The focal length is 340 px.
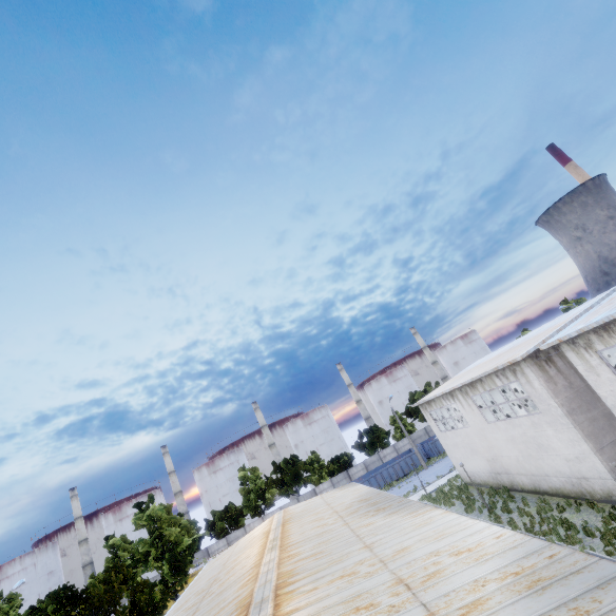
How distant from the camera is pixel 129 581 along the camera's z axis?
2048cm

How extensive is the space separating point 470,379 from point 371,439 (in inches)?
1451

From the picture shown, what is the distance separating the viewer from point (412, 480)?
4248 cm

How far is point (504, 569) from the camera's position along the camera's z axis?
22.1 feet

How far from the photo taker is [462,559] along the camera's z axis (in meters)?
7.74

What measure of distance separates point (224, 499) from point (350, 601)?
80.3 m

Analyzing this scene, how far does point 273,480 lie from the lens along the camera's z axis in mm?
55017

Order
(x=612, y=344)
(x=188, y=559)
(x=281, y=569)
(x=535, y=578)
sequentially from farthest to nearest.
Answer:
(x=188, y=559)
(x=612, y=344)
(x=281, y=569)
(x=535, y=578)

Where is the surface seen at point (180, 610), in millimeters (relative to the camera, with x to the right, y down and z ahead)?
(-6062, 14421, 15571)

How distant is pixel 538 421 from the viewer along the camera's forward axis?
19.5 meters

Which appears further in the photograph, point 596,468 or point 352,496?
point 352,496

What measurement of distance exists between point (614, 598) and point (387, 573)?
4.95 meters

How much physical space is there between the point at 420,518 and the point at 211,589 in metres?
11.0

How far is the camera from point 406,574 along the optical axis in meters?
8.00

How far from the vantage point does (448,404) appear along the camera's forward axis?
92.2 feet

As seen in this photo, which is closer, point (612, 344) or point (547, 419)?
point (612, 344)

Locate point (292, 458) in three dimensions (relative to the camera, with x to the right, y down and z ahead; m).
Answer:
(-2.65, 25.45, 56.08)

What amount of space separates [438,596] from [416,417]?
61.3 metres

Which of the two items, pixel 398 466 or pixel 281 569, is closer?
pixel 281 569

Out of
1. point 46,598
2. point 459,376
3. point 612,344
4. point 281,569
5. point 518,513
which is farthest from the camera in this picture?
point 46,598

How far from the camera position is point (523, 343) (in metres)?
23.1

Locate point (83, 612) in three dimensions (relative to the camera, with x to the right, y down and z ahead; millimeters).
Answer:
(-13563, 18451, 19628)

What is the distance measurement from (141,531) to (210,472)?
18.3m
